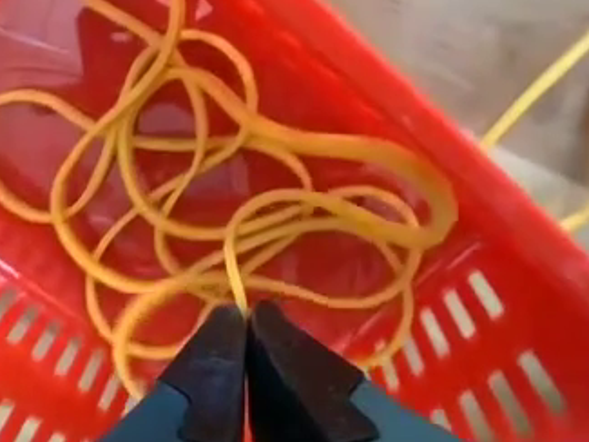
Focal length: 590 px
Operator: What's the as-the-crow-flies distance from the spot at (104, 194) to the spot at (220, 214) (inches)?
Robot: 1.1 in
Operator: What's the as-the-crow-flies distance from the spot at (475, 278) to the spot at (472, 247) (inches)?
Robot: 0.3 in
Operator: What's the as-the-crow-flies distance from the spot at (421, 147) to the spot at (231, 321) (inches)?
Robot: 1.5 in
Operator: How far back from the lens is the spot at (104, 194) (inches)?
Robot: 5.3 in
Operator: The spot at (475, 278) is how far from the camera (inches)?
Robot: 5.4 in
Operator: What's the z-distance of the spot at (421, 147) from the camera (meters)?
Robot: 0.081 m
